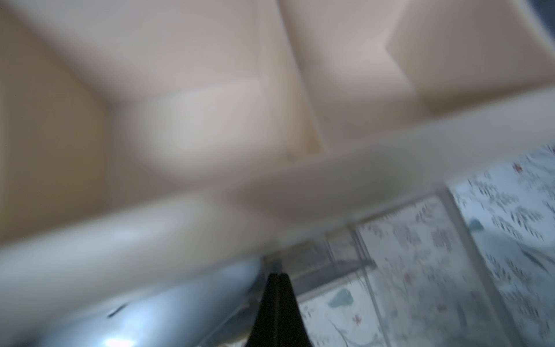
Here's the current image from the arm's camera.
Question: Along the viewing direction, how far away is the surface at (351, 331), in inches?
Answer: 9.2 in.

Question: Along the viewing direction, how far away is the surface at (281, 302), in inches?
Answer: 2.9 in.

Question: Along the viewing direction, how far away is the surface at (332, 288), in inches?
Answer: 9.8 in.

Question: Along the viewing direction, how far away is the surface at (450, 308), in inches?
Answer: 9.7 in.

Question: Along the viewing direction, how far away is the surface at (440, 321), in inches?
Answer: 9.5 in.

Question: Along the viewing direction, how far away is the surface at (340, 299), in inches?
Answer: 9.7 in.

